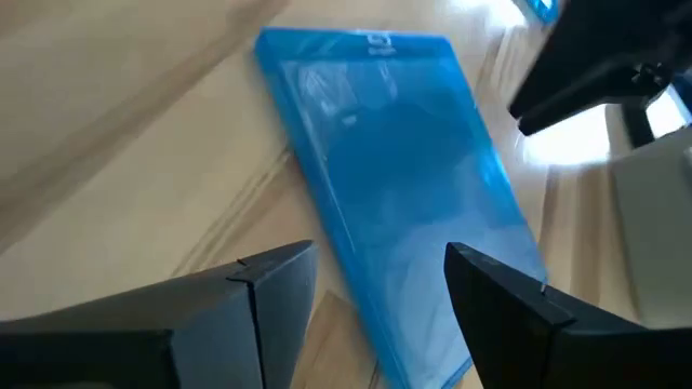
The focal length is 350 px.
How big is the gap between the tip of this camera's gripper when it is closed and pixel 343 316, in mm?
46

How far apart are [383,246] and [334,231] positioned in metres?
0.03

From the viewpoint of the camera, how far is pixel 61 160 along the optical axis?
102 mm

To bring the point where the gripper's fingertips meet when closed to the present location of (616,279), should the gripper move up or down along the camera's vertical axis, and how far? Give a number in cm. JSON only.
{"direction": "down", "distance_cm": 5.5}

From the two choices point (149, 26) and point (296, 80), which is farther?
point (296, 80)

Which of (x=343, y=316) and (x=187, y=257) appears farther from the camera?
(x=343, y=316)

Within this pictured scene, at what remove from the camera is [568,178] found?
30.2 cm

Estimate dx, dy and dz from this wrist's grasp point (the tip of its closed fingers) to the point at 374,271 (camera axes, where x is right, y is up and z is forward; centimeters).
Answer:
(0.0, -1.5, 4.4)

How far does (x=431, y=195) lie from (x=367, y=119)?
0.176 ft

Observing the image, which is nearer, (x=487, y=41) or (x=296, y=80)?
(x=296, y=80)

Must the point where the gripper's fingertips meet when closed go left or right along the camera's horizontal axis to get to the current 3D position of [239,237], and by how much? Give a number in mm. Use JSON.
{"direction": "left", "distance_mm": 51}

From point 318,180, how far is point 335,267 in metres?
0.04

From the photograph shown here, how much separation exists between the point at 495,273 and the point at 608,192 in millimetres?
351

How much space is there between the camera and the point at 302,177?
0.487 ft

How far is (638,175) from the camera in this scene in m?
0.34

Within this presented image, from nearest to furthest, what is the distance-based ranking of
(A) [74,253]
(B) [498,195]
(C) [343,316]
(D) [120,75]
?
(A) [74,253]
(D) [120,75]
(C) [343,316]
(B) [498,195]

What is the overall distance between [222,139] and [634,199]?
38.8 centimetres

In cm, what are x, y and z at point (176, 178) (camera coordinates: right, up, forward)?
(-6.0, 0.5, 11.9)

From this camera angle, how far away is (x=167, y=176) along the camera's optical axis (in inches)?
4.64

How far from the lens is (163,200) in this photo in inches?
4.53

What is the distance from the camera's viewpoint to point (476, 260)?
89 millimetres

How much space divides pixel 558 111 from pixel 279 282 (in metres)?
0.23

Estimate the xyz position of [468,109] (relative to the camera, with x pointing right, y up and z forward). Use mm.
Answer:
(79, 57, 234)

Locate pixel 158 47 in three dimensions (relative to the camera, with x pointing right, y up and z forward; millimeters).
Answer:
(-72, 55, 129)

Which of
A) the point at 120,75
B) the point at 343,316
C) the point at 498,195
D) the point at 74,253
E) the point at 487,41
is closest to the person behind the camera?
the point at 74,253

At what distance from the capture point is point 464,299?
9.0 centimetres

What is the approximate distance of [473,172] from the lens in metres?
0.22
